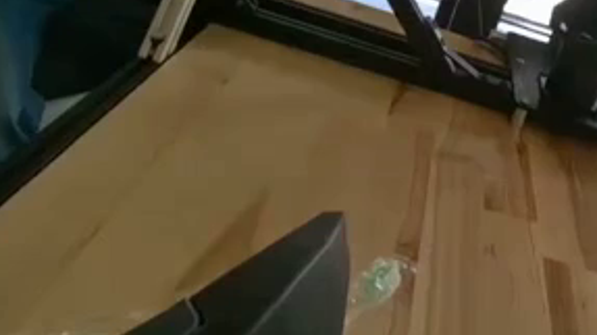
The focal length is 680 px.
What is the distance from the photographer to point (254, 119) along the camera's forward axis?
0.523m

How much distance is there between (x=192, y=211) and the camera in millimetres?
423

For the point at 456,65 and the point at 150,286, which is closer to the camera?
the point at 150,286

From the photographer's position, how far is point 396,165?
20.11 inches

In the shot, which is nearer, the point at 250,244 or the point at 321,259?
the point at 321,259

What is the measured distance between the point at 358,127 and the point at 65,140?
0.210 metres

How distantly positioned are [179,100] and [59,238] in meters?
0.167

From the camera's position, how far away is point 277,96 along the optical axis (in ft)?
1.842

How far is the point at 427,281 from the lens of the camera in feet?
1.334

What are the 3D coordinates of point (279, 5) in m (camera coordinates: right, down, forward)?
(-0.017, -0.162, 0.684)

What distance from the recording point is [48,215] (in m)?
0.398

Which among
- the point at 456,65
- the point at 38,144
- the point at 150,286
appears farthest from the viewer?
the point at 456,65

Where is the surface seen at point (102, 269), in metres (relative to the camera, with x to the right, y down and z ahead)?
(-0.094, 0.050, 0.371)

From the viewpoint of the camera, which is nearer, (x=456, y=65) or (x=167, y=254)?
(x=167, y=254)

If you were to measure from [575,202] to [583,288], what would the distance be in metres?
0.106

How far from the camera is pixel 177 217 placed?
41.6 centimetres

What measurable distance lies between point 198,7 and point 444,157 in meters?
0.267

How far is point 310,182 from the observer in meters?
0.471

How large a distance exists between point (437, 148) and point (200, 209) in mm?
209

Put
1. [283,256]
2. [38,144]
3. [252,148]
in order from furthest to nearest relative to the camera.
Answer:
[252,148]
[38,144]
[283,256]

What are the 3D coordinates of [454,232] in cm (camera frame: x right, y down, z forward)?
(10.7, 4.5, 45.4)

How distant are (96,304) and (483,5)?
2.717ft

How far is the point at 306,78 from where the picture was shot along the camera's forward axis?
59.7 cm
